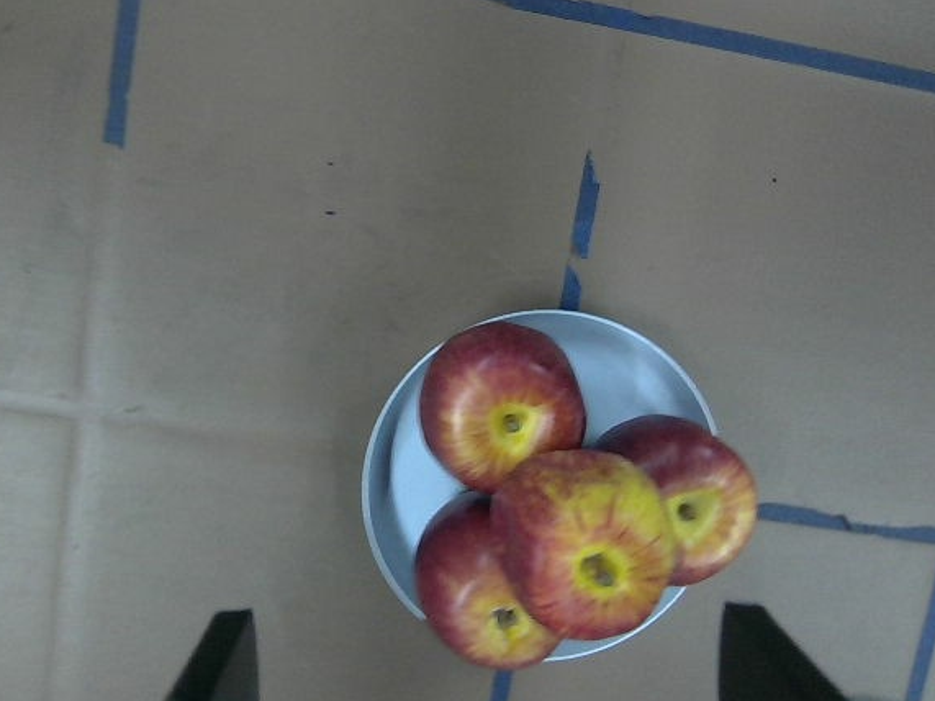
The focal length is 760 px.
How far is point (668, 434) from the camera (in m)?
0.344
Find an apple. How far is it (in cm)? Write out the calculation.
Location: (706, 482)
Edges: (648, 415), (730, 560)
Size in pixels = sqrt((730 - 648)^2 + (560 - 415)^2) = 167 px
Physical size: about 7.3 cm
Distance = focal length * physical size / size in pixels = 760 * 7.3 / 167 = 33.2 cm
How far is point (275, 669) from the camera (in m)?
0.405
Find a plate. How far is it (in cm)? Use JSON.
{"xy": [629, 379], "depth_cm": 39.2}
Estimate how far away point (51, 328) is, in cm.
37.8
